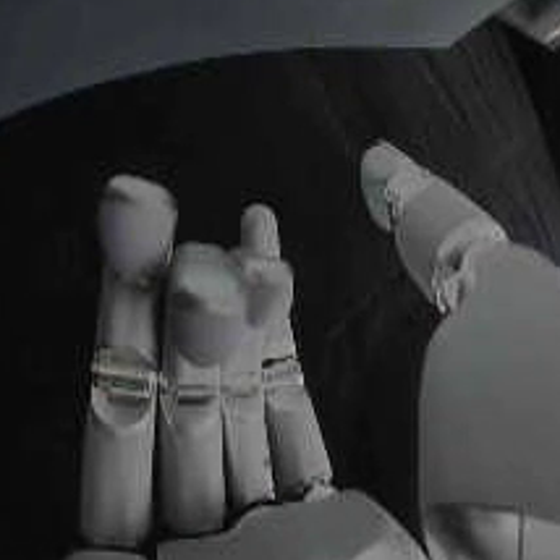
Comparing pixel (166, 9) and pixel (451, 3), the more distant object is pixel (451, 3).
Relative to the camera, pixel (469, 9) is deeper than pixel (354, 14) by 146 mm.
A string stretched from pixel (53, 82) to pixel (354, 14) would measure 357 mm.
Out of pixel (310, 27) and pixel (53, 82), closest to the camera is pixel (53, 82).
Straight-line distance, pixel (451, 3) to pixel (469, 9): 99 mm.
